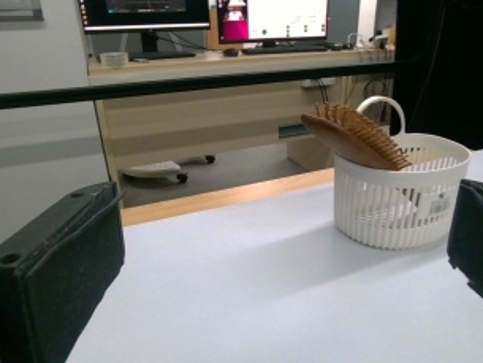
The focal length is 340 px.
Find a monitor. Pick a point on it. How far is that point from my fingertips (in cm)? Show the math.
Where the fingertips would meet: pixel (279, 192), depth ≈ 11.2 cm
Monitor: pixel (271, 13), depth ≈ 177.7 cm
Forward = object depth - fingertip depth = 177.7 - 11.2 = 166.5 cm
Right of the fingertips ≈ 12.0 cm
Down from the fingertips ≈ -83.2 cm
Total distance = √(forward² + right² + down²) = √(166.5² + 12.0² + (-83.2)²) = 186.5 cm
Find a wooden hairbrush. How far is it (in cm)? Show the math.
Position in the image: (341, 126)
Edges: (342, 156), (371, 120)
Size in pixels = √((371 - 342)² + (156 - 120)²) = 46 px
Physical size ≈ 4.6 cm
Distance from the camera = focal length · physical size / size in pixels = 340 · 4.6 / 46 = 34.0 cm
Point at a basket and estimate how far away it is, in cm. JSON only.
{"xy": [393, 205], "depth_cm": 36.5}
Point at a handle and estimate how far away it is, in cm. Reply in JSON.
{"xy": [374, 99], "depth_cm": 42.2}
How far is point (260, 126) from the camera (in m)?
1.635
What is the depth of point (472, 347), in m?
0.270
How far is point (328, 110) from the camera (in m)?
0.356
